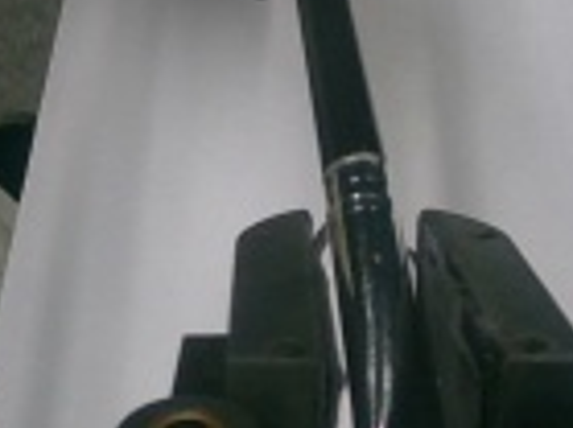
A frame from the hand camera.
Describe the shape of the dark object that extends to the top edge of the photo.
Long, thin and straight, like a rod

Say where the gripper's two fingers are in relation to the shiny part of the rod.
The gripper's fingers are on either side of the shiny part, one to its left and one to its right.

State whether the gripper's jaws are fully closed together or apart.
Apart

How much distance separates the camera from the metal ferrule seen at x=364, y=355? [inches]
3.5 in

